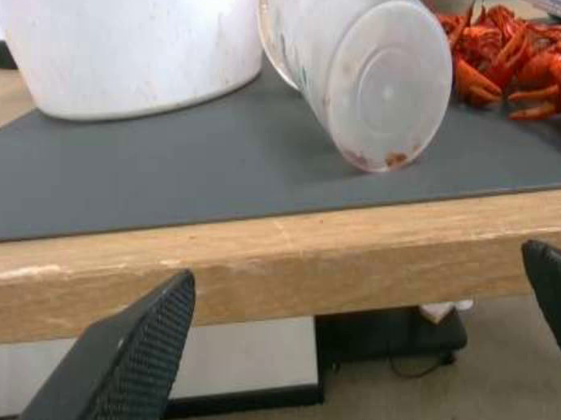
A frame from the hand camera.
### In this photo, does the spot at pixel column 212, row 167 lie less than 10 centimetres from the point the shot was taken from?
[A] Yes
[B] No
B

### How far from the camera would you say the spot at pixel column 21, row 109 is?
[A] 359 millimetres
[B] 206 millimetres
A

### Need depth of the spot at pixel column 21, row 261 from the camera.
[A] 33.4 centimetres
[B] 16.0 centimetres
B

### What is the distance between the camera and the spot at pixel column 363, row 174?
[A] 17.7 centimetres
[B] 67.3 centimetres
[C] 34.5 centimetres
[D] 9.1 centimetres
A

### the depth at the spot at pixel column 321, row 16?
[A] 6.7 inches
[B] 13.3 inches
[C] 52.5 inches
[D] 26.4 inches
A

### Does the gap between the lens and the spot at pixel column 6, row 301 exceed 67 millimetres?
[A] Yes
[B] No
A

